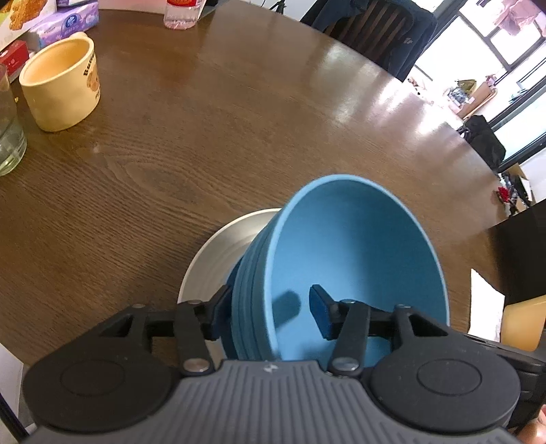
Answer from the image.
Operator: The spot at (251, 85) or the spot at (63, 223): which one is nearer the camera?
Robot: The spot at (63, 223) is closest.
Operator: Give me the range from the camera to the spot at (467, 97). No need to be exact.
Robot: Somewhere near 2.57 m.
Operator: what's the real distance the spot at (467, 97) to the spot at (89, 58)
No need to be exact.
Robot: They're about 4.27 m apart.
